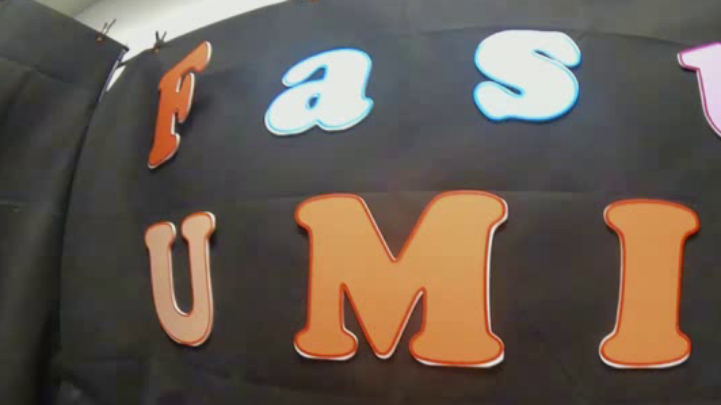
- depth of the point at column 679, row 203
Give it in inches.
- 22.4 in
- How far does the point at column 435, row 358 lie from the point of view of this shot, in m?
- 0.610 m
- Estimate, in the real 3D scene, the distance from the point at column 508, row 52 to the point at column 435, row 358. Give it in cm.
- 62.6 cm
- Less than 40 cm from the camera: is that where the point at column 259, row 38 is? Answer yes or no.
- no
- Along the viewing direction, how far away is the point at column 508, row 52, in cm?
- 73.6 cm
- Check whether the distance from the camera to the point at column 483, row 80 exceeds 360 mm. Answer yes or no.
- yes
